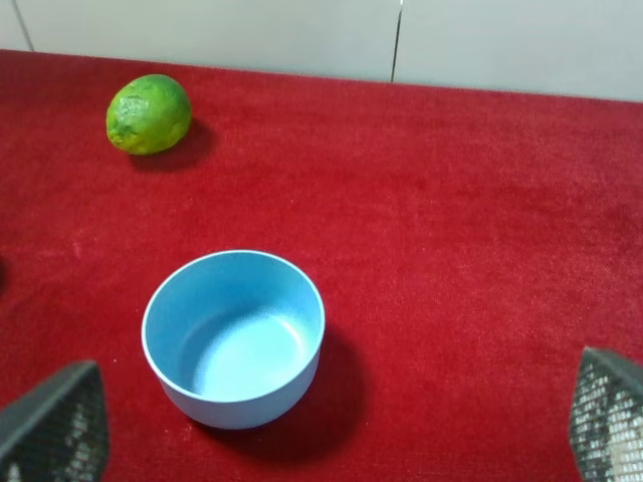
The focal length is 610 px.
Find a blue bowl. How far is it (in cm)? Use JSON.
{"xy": [162, 311], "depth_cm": 40.4}
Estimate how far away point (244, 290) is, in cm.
44.5
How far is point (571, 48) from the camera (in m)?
0.644
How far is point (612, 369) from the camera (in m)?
0.112
